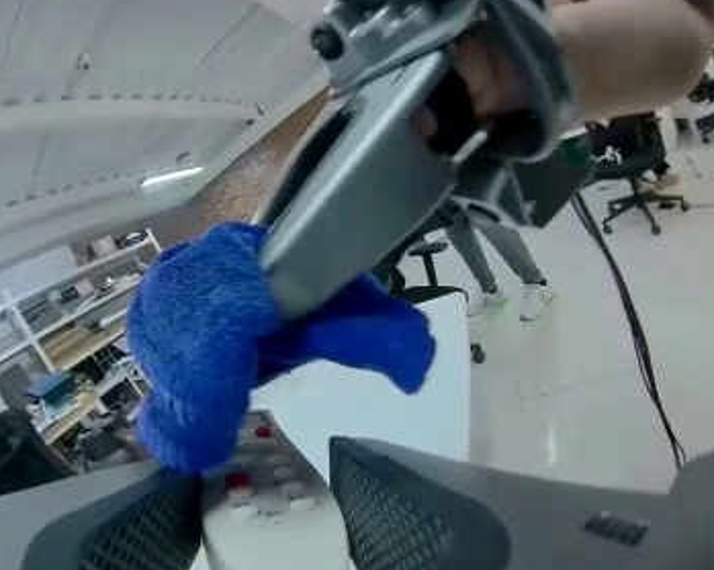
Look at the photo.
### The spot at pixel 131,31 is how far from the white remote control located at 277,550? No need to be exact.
~2.8 m

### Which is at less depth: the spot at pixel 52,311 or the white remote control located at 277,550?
The white remote control located at 277,550

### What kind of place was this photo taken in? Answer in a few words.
An office or workshop

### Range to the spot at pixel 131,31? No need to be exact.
~1.5 m

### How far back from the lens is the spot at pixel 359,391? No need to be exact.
~0.6 m

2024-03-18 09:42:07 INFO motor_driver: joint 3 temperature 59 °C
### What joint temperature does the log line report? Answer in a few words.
59 °C

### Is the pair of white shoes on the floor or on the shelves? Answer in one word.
Floor

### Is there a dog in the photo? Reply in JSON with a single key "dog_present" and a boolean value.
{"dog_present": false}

